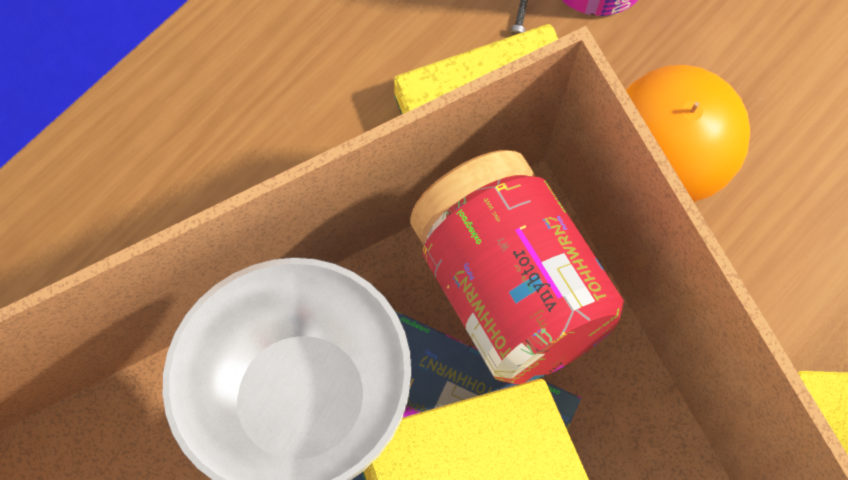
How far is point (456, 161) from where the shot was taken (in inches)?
24.70

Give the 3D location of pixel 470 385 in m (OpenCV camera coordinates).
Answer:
(0.024, 0.074, 0.600)

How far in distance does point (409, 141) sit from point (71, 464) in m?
0.28

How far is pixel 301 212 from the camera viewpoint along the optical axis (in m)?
0.58

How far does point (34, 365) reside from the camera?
590 mm

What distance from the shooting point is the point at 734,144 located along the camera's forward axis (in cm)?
65.0

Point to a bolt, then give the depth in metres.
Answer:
(519,19), 0.731 metres

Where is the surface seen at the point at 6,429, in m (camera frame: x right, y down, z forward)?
(-0.236, 0.107, 0.665)

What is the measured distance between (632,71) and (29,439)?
0.42m

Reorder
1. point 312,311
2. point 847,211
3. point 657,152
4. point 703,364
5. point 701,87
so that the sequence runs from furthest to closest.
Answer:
point 847,211 > point 701,87 > point 703,364 > point 312,311 > point 657,152

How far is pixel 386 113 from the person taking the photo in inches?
28.40

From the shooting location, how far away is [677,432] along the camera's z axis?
0.67 m

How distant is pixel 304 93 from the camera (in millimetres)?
725

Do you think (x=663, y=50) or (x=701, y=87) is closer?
(x=701, y=87)

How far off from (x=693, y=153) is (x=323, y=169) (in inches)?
8.68

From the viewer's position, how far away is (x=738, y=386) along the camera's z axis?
57.3 centimetres

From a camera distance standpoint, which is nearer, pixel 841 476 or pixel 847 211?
pixel 841 476

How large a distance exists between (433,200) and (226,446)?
15.0cm
